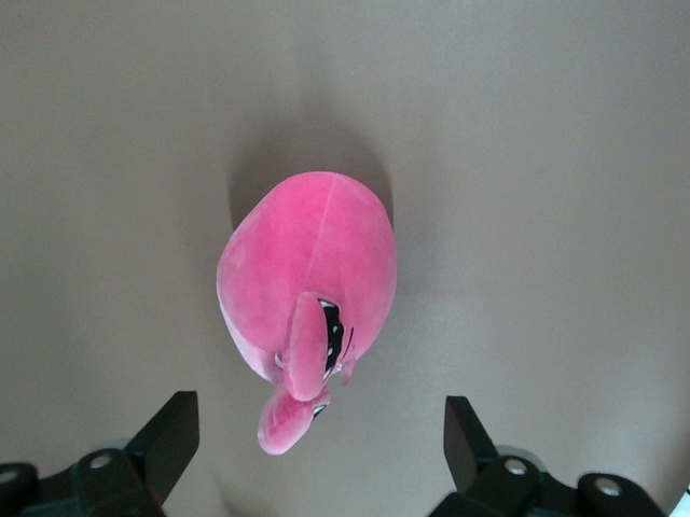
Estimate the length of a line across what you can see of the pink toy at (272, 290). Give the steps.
Real size ≈ 13.8 cm
Endpoints: (221, 257), (365, 351)
Size in the image = √((365 − 221)² + (351 − 257)²) = 172 px
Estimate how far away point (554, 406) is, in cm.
45.3
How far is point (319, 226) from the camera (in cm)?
30.1
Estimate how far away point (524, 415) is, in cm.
46.4
